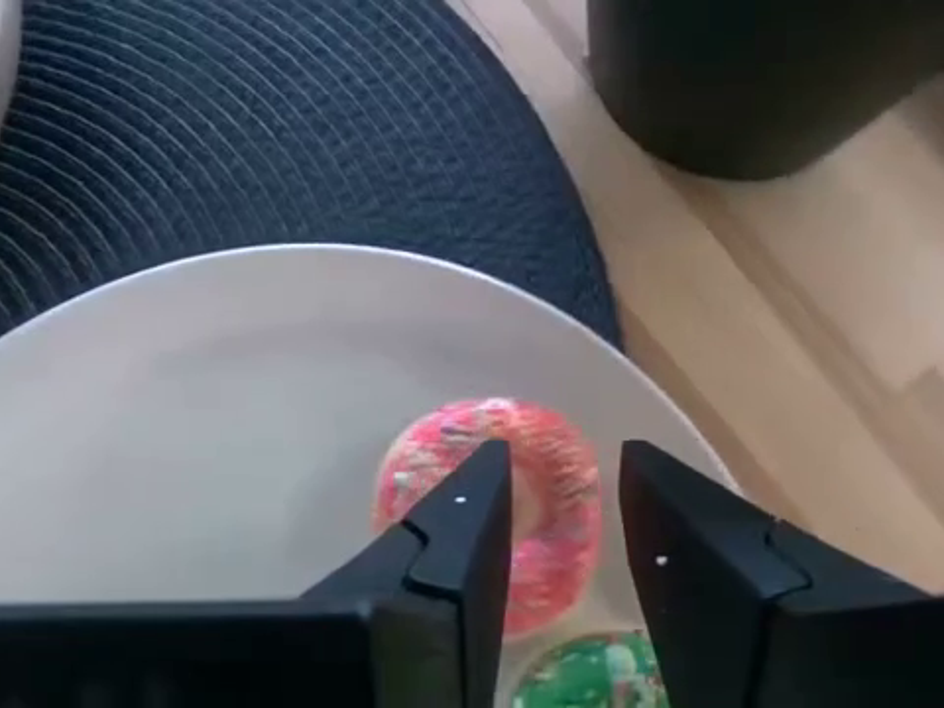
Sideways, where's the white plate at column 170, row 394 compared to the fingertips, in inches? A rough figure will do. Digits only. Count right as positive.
-3
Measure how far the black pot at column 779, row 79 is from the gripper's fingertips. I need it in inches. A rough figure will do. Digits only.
4
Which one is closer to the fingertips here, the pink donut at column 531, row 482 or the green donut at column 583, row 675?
pink donut
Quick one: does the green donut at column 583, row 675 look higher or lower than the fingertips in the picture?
lower
